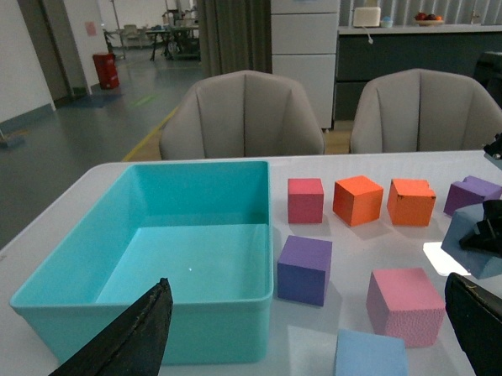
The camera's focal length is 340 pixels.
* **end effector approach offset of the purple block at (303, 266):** 22.6 cm.
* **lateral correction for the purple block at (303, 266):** Right.
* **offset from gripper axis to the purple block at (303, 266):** Right: 3.2 cm and down: 18.6 cm.
